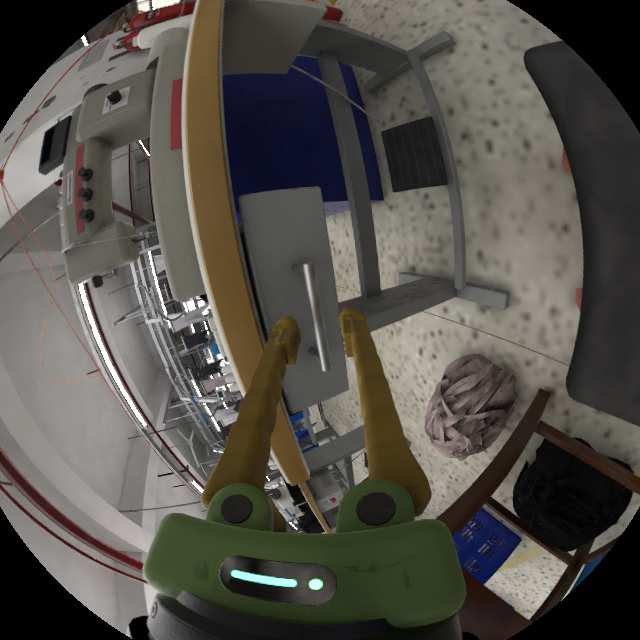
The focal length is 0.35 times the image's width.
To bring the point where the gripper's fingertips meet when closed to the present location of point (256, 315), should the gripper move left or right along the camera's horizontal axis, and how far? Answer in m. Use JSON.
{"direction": "left", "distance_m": 0.057}

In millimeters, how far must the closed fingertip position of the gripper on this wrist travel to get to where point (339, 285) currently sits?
1413

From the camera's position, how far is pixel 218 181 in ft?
0.477

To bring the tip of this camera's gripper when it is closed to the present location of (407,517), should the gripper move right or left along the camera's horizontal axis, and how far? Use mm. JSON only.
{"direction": "right", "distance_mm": 20}

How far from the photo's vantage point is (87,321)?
3.396ft

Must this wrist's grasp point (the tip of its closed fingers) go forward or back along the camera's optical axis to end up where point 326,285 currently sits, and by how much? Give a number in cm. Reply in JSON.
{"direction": "forward", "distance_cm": 4.9}

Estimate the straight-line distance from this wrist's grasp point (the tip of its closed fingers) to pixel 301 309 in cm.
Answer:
5.1

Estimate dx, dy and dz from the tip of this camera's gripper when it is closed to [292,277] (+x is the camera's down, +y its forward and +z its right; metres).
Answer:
(-0.046, 0.032, -0.026)

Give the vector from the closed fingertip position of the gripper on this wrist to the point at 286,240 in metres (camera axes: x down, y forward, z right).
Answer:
(-0.079, 0.020, -0.030)

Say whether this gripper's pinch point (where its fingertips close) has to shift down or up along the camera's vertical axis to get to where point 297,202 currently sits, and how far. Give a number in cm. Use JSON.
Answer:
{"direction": "up", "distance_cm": 11.5}

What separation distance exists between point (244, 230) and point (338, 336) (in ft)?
0.481

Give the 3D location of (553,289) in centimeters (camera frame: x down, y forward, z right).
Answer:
(-8.4, 37.0, 64.6)

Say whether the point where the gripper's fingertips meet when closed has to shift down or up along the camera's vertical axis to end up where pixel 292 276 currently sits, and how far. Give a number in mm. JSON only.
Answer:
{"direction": "up", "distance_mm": 47}

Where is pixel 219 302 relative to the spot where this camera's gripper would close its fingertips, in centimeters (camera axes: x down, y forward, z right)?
(-2.1, 0.1, -8.4)

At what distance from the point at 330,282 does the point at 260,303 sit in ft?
0.240

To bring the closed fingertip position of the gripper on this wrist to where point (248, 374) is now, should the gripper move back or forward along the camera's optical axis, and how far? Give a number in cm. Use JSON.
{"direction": "forward", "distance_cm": 2.9}

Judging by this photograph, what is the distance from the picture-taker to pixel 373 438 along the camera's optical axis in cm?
6.1

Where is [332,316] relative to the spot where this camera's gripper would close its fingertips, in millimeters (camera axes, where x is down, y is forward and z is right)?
(-10, 62, 13)

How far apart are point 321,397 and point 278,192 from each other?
22.8 centimetres

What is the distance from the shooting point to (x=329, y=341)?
24.2cm
